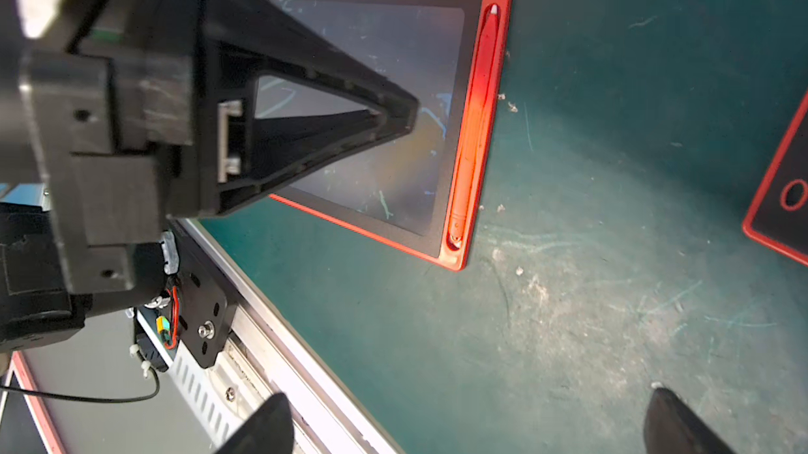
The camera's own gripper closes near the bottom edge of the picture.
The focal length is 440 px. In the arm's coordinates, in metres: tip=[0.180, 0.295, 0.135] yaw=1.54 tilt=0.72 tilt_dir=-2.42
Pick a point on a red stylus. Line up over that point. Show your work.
Red stylus: at (482, 90)
Going straight down, the gripper lands at: (602, 302)
Gap right in the picture ≈ -0.060 m
Gap up in the picture ≈ 0.098 m
Picture right, in the arm's axes = (cos(yaw), sin(yaw)) = (cos(1.54), sin(1.54)) = (0.031, 1.000)
Picture up, in the arm's axes = (-sin(yaw), cos(yaw)) = (-1.000, 0.031)
Move = gap right × picture right + gap up × picture up = -0.060 × (0.031, 1.000) + 0.098 × (-1.000, 0.031) = (-0.100, -0.057) m
New position = tip + move = (0.180, 0.295) + (-0.100, -0.057) = (0.080, 0.238) m
Distance to move = √((-0.100)² + (-0.057)²) = 0.115 m
Lined up already (within 0.02 m)? 0.115 ≥ 0.02, so no
